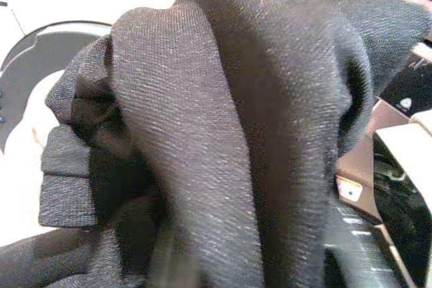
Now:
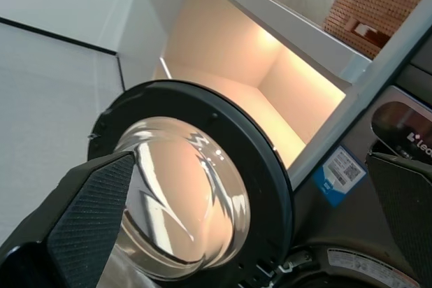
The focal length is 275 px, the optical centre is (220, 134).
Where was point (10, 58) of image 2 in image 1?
out of view
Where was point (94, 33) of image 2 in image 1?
out of view
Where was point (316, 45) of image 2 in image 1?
out of view
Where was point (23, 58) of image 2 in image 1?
out of view
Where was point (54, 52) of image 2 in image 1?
out of view
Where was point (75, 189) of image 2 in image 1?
on the gripper
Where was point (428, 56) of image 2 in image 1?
out of view
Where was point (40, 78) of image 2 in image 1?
out of view
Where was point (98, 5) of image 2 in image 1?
out of view
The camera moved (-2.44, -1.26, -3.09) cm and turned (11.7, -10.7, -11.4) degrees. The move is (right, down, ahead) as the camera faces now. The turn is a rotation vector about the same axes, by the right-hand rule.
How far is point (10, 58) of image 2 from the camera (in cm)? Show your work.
Match in image 1: out of view, so can't triangulate
Depth by eye ≈ 122.0 cm
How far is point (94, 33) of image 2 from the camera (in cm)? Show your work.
Match in image 1: out of view, so can't triangulate
Depth by eye ≈ 162.8 cm
